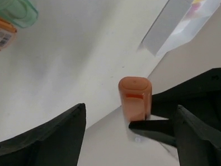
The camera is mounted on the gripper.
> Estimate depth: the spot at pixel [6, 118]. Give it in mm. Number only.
316
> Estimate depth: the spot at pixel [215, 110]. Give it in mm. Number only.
171
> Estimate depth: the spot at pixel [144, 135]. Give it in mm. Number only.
182
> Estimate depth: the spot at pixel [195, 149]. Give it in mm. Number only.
89
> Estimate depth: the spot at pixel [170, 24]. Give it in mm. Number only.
427
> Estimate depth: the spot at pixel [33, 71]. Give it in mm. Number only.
278
